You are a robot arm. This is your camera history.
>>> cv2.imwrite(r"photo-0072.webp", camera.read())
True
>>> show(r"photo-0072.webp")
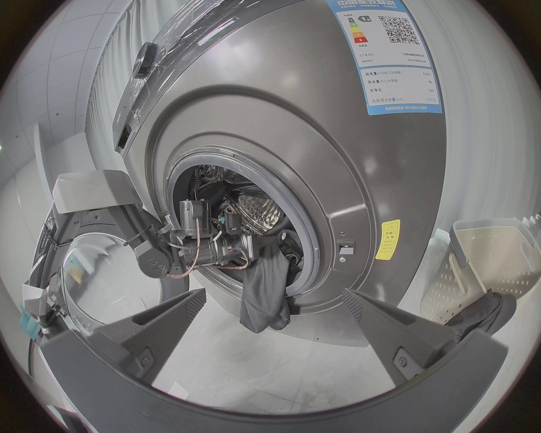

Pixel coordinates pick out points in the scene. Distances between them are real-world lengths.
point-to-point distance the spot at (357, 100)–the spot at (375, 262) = 17.1cm
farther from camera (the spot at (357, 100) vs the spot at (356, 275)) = the spot at (356, 275)
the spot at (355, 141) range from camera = 10.0cm
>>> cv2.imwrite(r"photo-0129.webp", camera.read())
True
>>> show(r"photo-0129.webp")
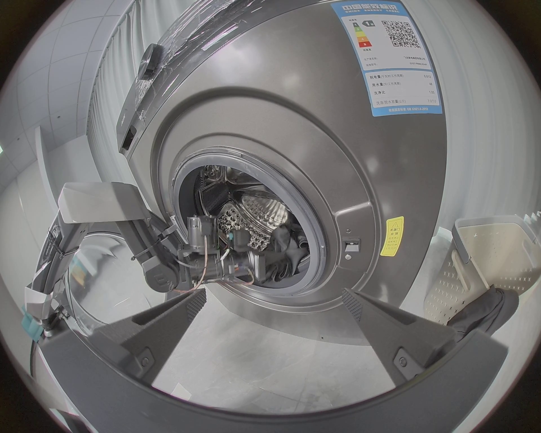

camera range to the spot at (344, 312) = 24.4cm
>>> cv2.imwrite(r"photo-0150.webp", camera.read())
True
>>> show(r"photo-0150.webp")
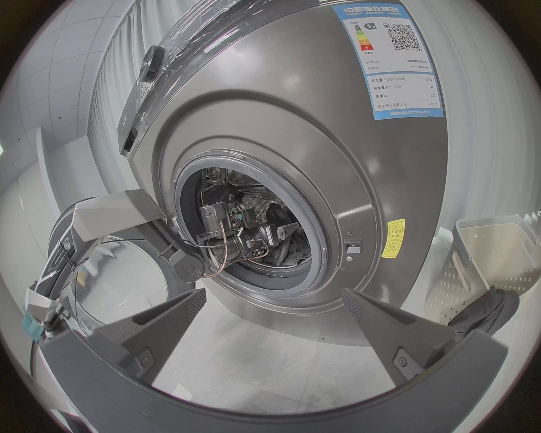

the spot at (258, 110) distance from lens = 12.6cm
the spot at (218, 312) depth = 63.0cm
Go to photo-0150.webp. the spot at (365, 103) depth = 8.5cm
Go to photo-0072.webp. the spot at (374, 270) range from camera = 15.8cm
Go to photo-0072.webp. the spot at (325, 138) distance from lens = 11.1cm
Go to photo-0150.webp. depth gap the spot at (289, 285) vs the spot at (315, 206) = 13.6cm
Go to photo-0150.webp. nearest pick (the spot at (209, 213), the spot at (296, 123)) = the spot at (296, 123)
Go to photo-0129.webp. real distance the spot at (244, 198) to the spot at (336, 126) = 54.5cm
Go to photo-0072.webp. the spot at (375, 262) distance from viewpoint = 15.1cm
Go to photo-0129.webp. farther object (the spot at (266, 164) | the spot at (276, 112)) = the spot at (266, 164)
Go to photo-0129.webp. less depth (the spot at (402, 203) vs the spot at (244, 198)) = the spot at (402, 203)
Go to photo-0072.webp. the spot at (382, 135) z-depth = 8.8cm
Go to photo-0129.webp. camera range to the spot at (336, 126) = 10.6cm
